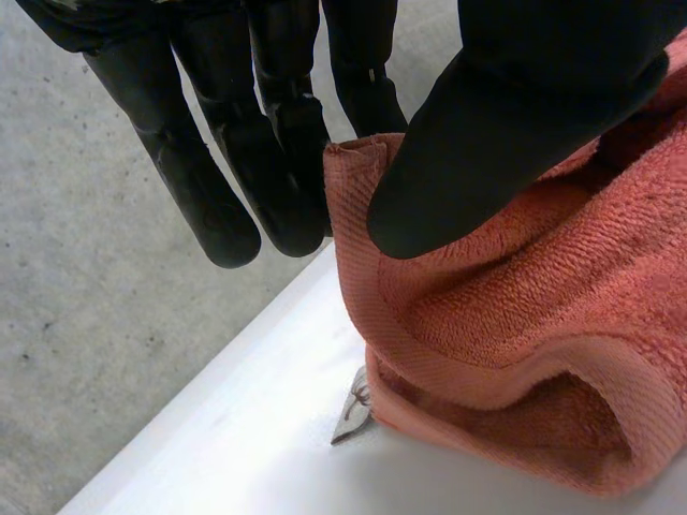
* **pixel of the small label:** 353,406
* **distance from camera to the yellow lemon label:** not found
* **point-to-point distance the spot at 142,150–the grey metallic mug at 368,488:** not found
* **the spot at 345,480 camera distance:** 0.163 metres
